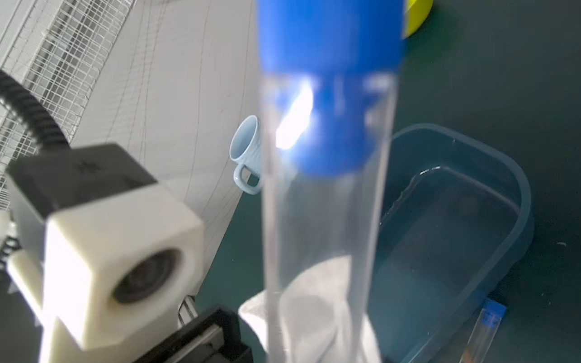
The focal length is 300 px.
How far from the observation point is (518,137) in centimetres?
30.5

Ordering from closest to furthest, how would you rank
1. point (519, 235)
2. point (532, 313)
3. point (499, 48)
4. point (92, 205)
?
point (92, 205), point (519, 235), point (532, 313), point (499, 48)

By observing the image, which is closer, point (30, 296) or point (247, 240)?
point (30, 296)

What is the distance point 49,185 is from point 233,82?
639 mm

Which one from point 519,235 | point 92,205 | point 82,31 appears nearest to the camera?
point 92,205

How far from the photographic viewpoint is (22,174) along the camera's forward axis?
0.081m

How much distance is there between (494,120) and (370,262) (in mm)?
348

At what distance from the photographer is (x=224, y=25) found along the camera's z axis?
664 mm

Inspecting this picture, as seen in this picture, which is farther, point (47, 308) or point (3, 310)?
point (3, 310)

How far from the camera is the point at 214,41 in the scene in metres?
0.657

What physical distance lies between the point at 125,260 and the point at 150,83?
0.609 metres

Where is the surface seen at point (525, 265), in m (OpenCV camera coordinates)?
(0.204, 0.068, 0.253)

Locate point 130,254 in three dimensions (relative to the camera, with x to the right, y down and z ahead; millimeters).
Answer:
(-38, 17, 72)

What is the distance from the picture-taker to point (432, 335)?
0.734 ft

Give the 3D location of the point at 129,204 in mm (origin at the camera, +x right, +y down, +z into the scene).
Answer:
(-43, 6, 82)

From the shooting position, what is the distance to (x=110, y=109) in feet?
1.890

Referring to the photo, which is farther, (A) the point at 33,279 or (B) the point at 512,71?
(B) the point at 512,71

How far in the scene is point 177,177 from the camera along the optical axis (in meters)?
0.645

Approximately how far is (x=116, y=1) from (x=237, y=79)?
0.242 m

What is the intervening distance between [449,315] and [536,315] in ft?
0.256

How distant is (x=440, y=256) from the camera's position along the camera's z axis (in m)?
0.307

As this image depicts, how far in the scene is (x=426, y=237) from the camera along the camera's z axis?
0.326 metres

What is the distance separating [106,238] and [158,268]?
0.051 feet
